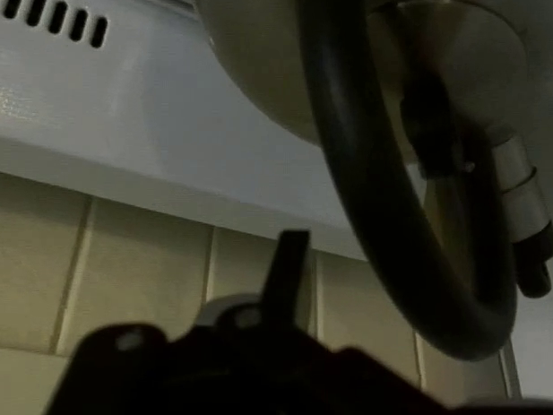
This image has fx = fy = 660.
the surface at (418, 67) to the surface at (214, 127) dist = 0.20 m
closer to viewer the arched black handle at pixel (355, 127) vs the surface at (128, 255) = the arched black handle at pixel (355, 127)
